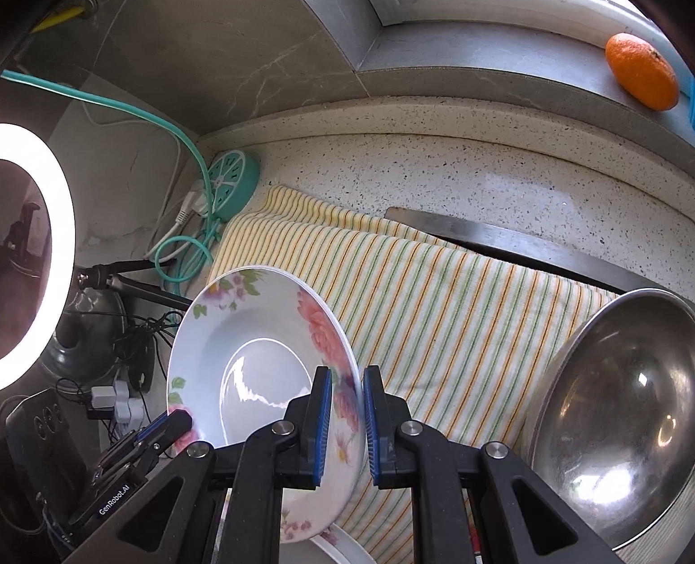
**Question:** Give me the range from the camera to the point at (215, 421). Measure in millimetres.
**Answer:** 183

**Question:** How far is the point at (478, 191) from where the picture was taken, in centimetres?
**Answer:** 22.9

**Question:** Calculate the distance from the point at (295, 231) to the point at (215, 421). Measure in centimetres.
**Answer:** 19.0

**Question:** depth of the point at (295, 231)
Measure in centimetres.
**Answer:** 26.9

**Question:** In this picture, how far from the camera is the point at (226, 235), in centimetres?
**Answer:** 30.6

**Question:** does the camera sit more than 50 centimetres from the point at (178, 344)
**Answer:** no

